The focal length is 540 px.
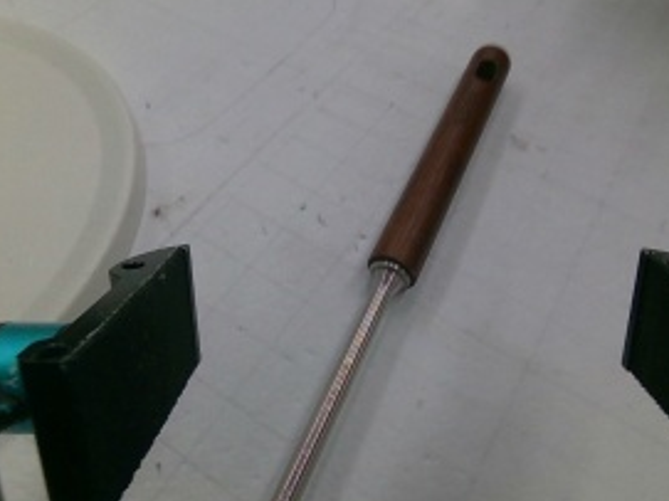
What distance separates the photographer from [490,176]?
212mm

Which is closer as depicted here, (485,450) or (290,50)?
(485,450)

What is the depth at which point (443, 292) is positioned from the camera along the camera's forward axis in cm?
18.2

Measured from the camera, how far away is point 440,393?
0.531ft

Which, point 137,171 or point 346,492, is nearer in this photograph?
point 346,492

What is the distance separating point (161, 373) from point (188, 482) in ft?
0.246

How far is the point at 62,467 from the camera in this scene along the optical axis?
0.218 feet

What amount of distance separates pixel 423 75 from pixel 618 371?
15.2 centimetres

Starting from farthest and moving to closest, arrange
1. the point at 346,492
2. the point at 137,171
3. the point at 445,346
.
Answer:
1. the point at 137,171
2. the point at 445,346
3. the point at 346,492

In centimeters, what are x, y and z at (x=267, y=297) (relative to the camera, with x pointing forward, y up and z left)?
(17.9, -1.5, 2.2)

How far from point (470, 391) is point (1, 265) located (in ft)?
0.495

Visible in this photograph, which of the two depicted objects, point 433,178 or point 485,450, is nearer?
point 485,450

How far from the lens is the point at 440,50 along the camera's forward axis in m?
0.256

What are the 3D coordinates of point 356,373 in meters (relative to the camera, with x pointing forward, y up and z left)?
(0.165, -0.038, -0.007)

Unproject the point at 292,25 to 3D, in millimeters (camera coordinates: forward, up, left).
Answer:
(264, 111, 20)

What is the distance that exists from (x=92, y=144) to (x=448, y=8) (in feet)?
0.618

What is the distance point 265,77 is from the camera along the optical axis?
0.241 metres

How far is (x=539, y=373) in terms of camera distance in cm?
16.6

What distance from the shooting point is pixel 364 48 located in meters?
0.256

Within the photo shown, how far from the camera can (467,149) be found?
20.4 cm

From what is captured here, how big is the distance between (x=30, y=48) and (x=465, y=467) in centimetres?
23.6

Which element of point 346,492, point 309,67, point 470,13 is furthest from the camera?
point 470,13

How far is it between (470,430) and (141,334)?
110 millimetres
